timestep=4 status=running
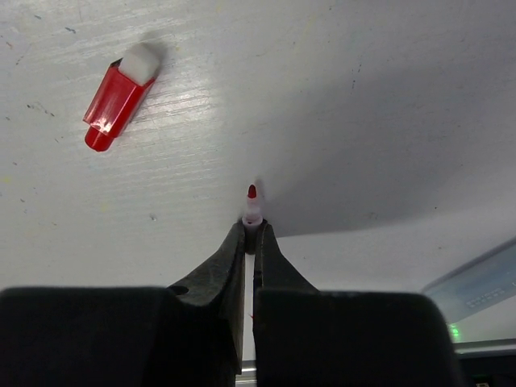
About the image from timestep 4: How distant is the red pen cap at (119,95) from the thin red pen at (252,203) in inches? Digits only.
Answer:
2.6
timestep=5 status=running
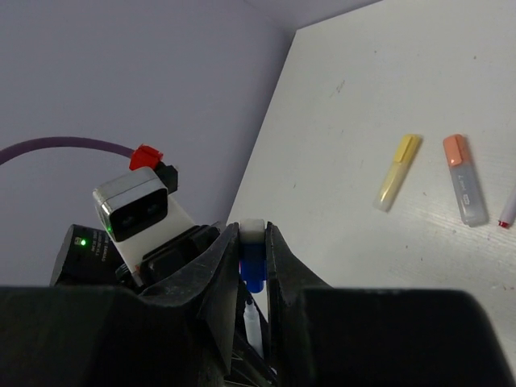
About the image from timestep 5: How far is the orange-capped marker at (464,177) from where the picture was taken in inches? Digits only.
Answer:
14.9
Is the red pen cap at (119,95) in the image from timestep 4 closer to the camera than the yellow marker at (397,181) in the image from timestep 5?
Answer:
yep
